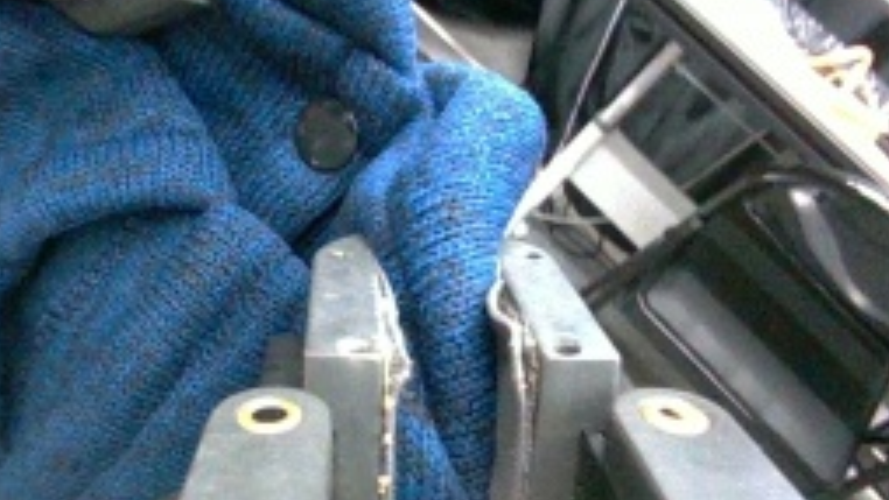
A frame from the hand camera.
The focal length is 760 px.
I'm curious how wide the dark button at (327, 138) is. 11 mm
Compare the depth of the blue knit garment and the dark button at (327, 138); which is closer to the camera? The blue knit garment
